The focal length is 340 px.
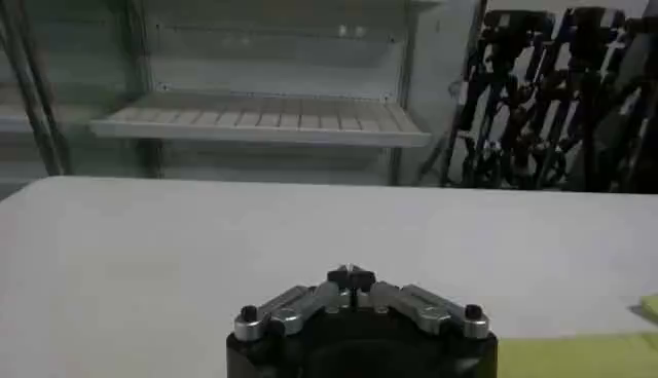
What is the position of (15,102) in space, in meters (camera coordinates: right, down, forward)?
(-0.848, -0.246, 0.911)

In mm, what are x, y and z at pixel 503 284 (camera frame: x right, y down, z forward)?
(169, 89, 330)

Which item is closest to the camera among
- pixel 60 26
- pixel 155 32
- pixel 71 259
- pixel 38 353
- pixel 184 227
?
pixel 38 353

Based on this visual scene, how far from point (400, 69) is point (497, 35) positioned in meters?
0.317

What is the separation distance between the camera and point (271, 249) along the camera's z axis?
1.165ft

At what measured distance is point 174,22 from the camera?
3.610 ft

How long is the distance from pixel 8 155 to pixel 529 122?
1.714 m

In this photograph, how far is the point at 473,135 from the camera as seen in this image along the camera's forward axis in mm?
1110

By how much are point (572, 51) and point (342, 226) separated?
44.25 inches

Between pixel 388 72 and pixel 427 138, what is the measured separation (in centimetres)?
43.2

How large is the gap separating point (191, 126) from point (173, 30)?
46.3cm

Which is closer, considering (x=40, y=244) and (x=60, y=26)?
(x=40, y=244)

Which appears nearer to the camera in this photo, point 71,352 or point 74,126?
point 71,352

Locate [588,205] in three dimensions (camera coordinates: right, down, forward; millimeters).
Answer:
(379, 18, 493)

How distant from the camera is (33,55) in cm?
71.3

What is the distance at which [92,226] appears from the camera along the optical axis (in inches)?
14.47

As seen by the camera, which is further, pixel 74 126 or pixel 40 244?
pixel 74 126

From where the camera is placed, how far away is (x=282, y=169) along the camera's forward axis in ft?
4.305

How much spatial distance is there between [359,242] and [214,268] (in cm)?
15.3

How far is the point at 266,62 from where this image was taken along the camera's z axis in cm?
117.6

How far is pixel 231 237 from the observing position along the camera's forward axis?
0.368 metres

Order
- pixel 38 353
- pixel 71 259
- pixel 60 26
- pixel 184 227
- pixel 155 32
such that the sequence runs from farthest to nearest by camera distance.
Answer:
pixel 155 32
pixel 60 26
pixel 184 227
pixel 71 259
pixel 38 353

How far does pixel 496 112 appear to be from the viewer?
3.348ft
